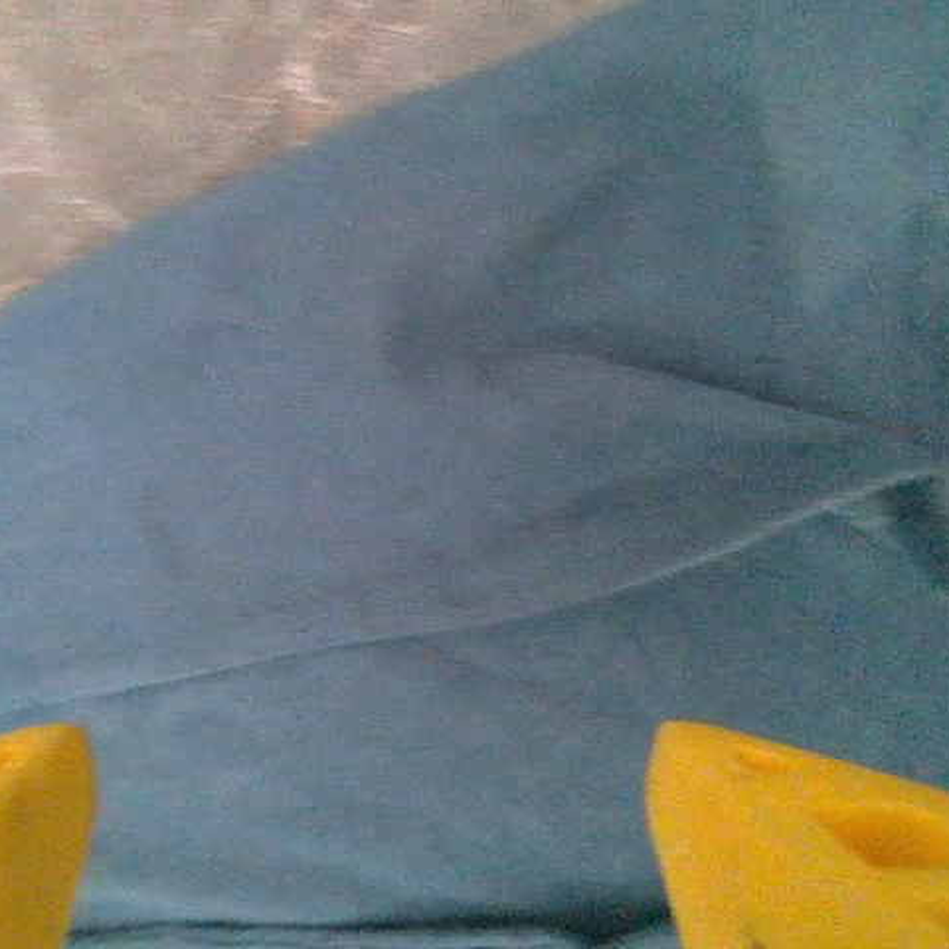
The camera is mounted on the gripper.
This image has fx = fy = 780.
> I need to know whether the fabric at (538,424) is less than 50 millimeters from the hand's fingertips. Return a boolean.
false
